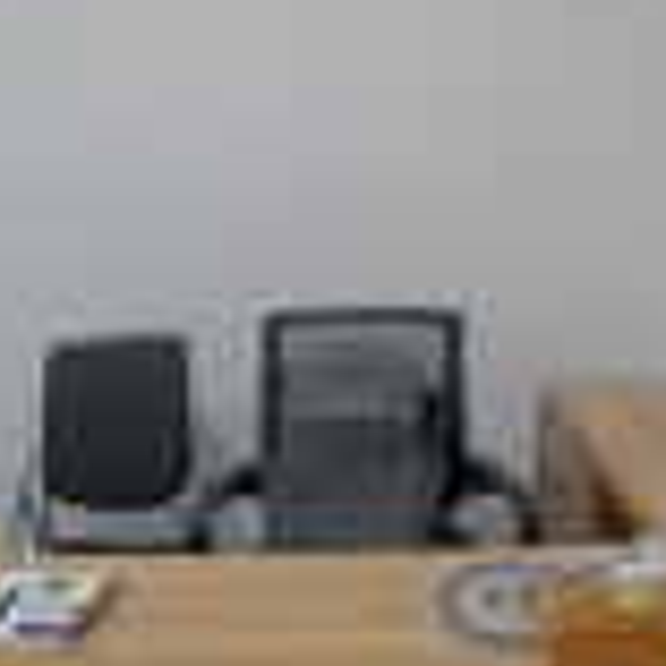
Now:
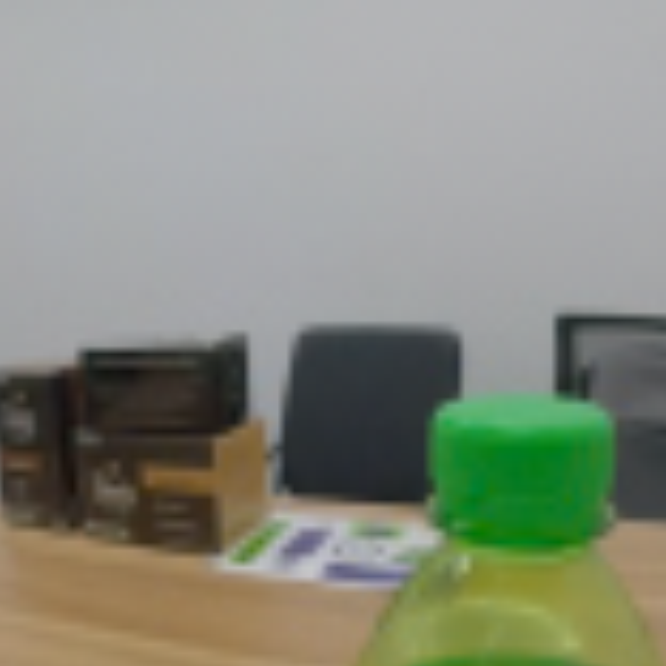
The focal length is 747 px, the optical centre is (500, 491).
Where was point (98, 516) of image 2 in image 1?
out of view
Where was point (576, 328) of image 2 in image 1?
[282, 327]
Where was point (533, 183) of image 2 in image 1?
[253, 181]
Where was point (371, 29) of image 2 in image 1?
[105, 46]
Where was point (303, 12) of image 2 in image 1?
[46, 35]
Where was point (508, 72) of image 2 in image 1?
[229, 76]
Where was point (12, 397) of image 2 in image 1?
out of view
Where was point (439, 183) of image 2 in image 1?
[168, 189]
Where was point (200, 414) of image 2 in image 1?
out of view
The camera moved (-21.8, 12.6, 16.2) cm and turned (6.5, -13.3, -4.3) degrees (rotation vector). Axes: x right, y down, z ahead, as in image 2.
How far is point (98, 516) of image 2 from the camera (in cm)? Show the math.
Same point in image 1: out of view, so can't triangulate
Estimated depth ~ 56.7 cm
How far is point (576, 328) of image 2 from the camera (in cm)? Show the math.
Same point in image 1: (282, 327)
Lens distortion: too large to triangulate
Estimated depth ~ 137.5 cm
